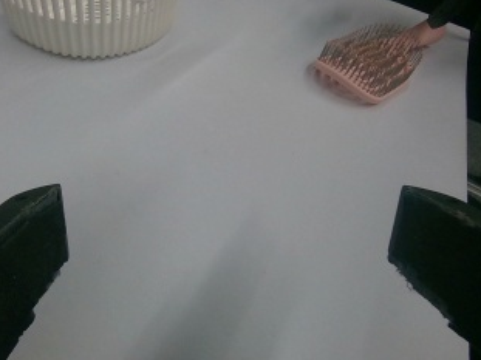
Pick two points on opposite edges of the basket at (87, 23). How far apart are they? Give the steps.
Actual size: about 12.8 cm
Edge pixels: (8, 23), (170, 23)
Size in pixels = 170 - 8 = 162 px
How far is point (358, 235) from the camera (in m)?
0.20
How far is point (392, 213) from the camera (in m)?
0.22
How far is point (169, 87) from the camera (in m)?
0.26
